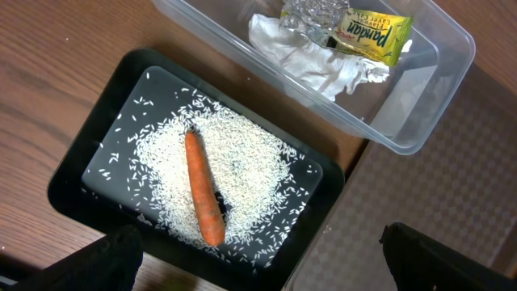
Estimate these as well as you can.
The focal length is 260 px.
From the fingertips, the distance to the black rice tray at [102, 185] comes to 269 millimetres.
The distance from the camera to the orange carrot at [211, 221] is 292 millimetres.
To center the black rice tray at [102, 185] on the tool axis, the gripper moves 178 millimetres left and 99 millimetres down.
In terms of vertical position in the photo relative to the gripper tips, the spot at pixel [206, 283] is further down.
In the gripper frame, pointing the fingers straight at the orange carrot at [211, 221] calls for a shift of 54 millimetres left and 133 millimetres down.
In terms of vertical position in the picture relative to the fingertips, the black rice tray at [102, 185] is further up.
